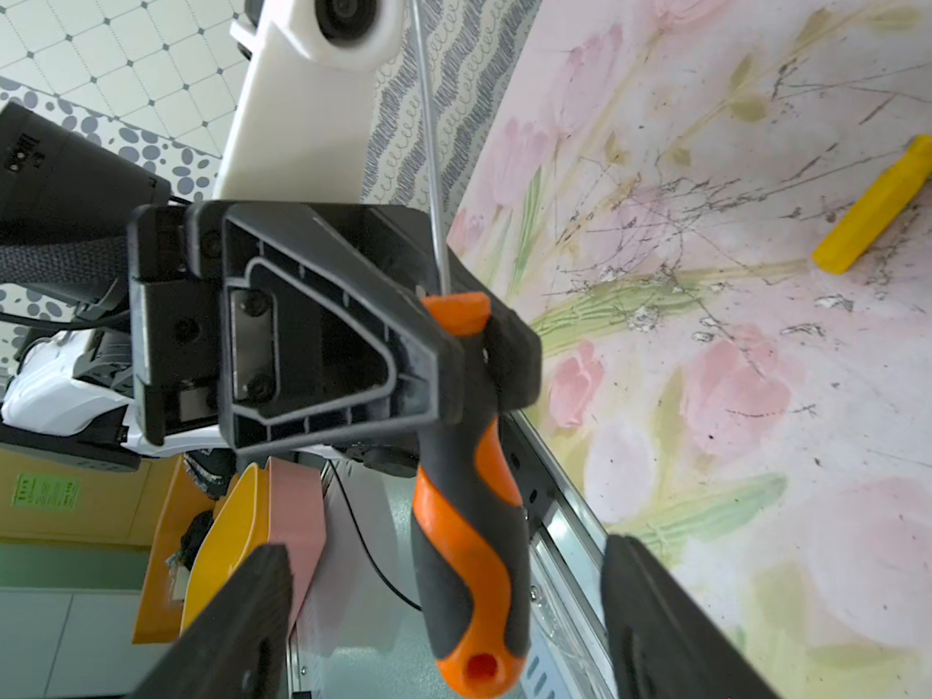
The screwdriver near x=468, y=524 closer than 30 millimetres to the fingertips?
Yes.
